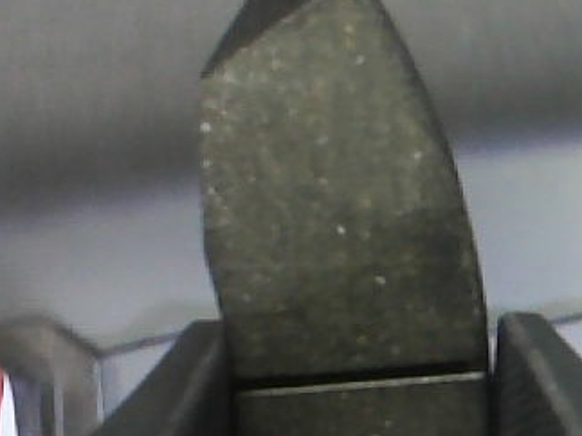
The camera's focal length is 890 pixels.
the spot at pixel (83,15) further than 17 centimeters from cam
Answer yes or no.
Yes

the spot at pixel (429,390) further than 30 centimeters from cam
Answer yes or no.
No

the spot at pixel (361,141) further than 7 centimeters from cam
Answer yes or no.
Yes

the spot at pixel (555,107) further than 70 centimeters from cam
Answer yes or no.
No

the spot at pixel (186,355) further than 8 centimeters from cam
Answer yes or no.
Yes

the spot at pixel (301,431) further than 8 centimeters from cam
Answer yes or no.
Yes

